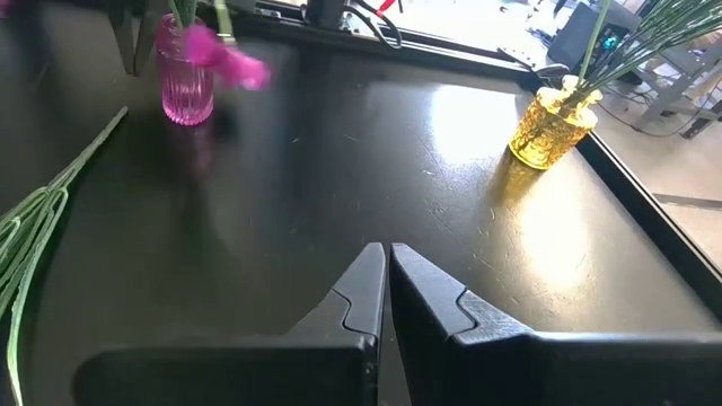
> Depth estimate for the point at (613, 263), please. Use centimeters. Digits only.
37.2
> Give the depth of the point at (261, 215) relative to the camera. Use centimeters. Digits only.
29.3
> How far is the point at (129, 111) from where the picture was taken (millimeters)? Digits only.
331
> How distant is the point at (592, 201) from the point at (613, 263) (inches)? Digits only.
3.7
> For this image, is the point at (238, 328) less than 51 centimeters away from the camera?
Yes.
